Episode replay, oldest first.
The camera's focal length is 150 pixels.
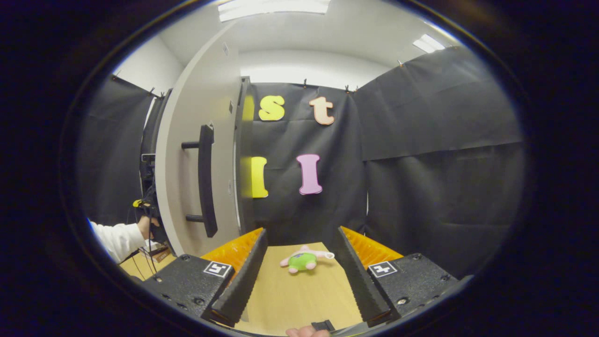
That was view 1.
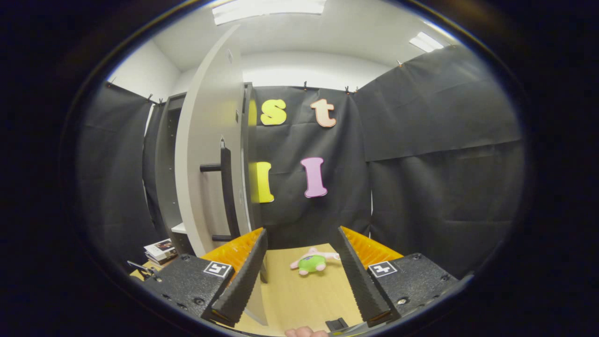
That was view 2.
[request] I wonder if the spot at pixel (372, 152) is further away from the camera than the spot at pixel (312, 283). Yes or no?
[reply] yes
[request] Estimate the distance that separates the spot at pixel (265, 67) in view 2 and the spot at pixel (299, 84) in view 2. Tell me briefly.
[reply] ~439 mm
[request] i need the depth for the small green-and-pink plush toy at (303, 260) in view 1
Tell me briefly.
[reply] Maybe 646 mm.
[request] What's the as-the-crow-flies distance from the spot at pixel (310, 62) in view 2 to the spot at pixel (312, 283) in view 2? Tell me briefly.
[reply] I get 2049 mm.
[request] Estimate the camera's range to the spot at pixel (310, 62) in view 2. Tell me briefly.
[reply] It's about 1181 mm away.
